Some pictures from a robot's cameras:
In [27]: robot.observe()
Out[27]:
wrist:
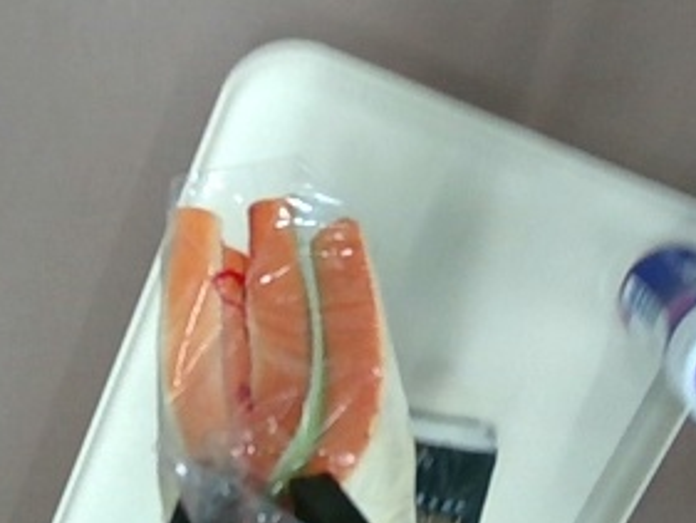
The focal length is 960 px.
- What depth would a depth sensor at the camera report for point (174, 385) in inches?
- ~6.4 in
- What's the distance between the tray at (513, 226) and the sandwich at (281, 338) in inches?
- ~11.4 in
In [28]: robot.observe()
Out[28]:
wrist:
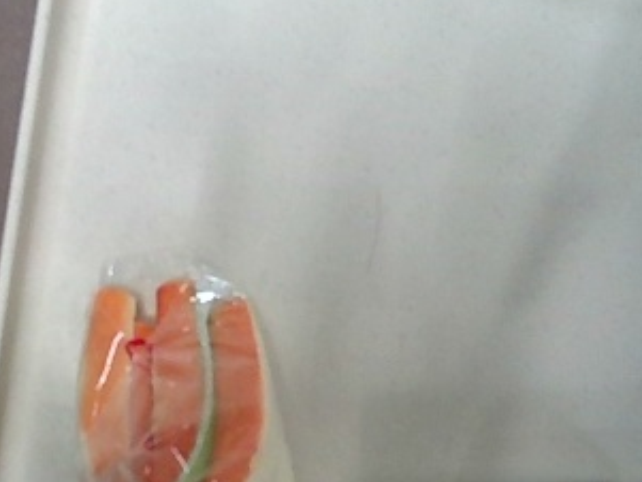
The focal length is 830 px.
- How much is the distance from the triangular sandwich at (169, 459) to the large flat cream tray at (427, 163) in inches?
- ~4.1 in
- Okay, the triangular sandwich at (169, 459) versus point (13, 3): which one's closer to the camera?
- the triangular sandwich at (169, 459)
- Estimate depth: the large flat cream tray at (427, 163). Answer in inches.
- ~8.5 in
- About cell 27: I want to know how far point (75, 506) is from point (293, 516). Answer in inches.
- ~14.6 in
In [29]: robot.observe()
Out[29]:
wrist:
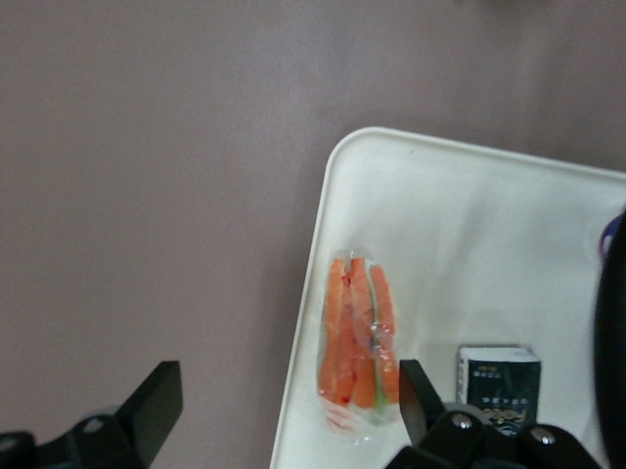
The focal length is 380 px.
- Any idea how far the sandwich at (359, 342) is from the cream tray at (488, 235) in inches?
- ~5.2 in
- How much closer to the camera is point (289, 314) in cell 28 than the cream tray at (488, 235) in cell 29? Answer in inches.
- 2.5 in
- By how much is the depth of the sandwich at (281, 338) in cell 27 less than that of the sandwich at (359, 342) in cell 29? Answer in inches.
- 2.5 in
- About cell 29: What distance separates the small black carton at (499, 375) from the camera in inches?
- ~10.6 in
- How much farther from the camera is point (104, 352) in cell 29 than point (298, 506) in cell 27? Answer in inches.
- 7.2 in
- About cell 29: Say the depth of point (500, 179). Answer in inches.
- ~10.7 in
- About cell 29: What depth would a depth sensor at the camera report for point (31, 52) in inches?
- ~11.0 in
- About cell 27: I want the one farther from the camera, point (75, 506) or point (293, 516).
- point (75, 506)
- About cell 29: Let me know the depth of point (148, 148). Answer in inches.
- ~11.3 in
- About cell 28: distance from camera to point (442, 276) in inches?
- ~8.7 in
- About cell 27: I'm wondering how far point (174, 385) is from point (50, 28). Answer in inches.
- ~11.2 in
